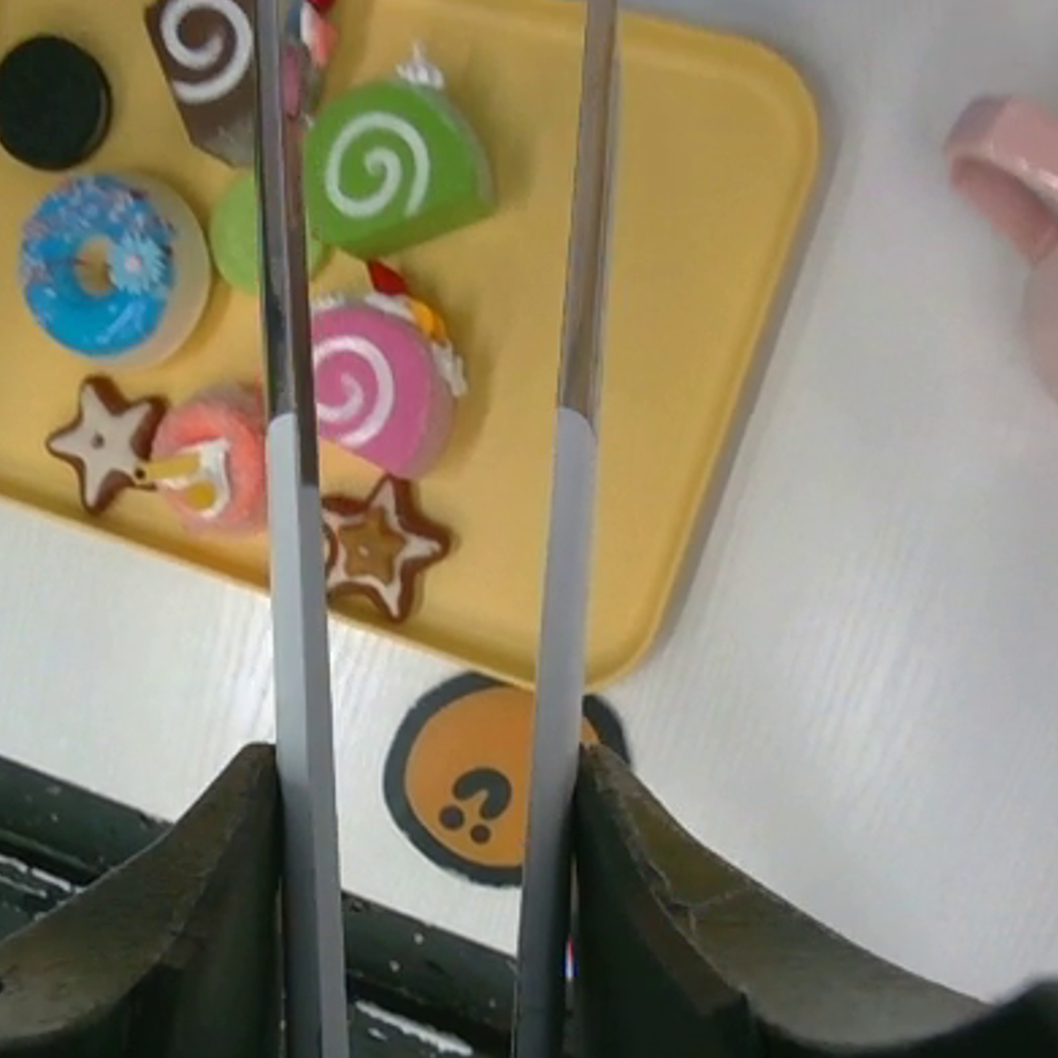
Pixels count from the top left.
Would 'it's to the left of the blue doughnut at (109, 212)' be a correct hint for locating the pink roll at (388, 374) in this photo?
A) no
B) yes
Answer:
A
If the pink roll at (388, 374) slid into the black cookie at (47, 96), which way would the black cookie at (47, 96) get knocked from the camera's view, left or right?
A) right
B) left
Answer:
B
When handing tools across in bottom-to-top image order, which of the blue doughnut at (109, 212) or the pink roll at (388, 374) passes over first?
A) the blue doughnut
B) the pink roll
Answer:
B
